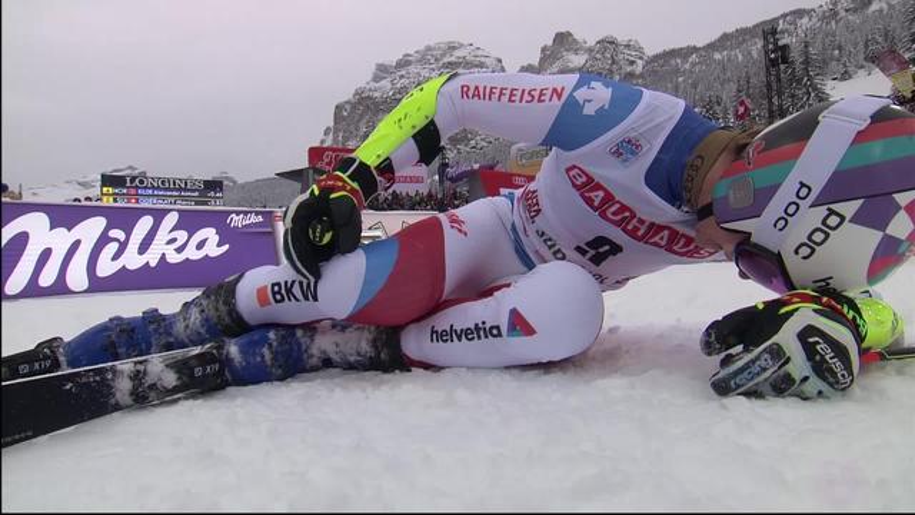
Is the black glove at pixel (787, 346)'s width under 5.4 centimeters? -> no
What's the distance between the black glove at pixel (787, 346) and the blue ski boot at pixel (157, 329)? -> about 102.5 centimeters
For this photo, is the blue ski boot at pixel (157, 329) or the black glove at pixel (787, 346) closer to the camera? -> the black glove
